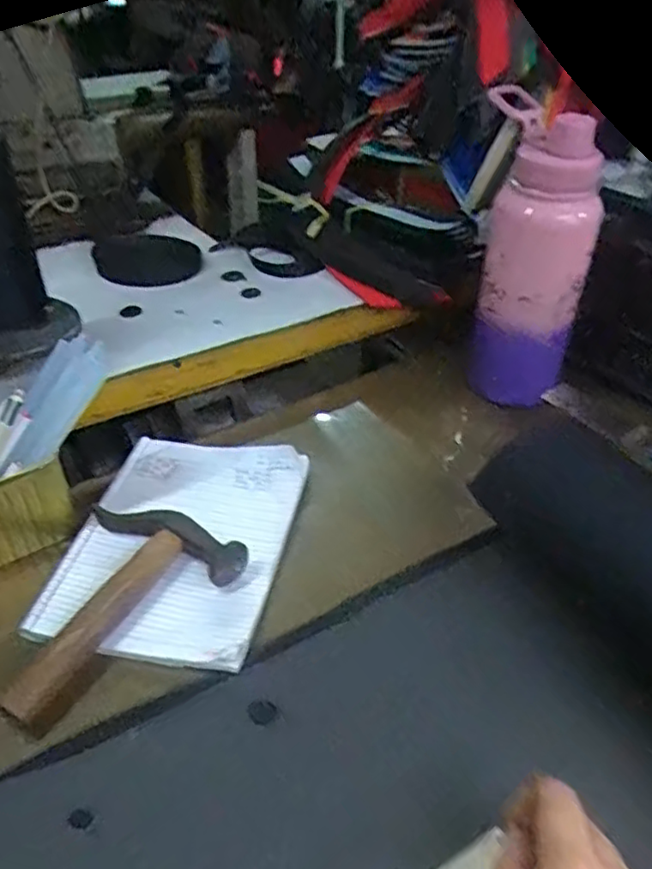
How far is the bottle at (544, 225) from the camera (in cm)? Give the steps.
Edges: (528, 94), (508, 406)
True span ≈ 28.5 cm
Span in pixels = √((528 − 508)² + (406 − 94)²) = 313 px
Focal length ≈ 670 px
Distance from the camera = focal length × true span ÷ span in pixels = 670 × 28.5 ÷ 313 = 61.0 cm
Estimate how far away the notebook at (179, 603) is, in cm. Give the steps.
Edges: (22, 634), (306, 456)
True span ≈ 24.9 cm
Span in pixels = √((306 − 22)² + (634 − 456)²) = 335 px
Distance from the camera = focal length × true span ÷ span in pixels = 670 × 24.9 ÷ 335 = 49.8 cm
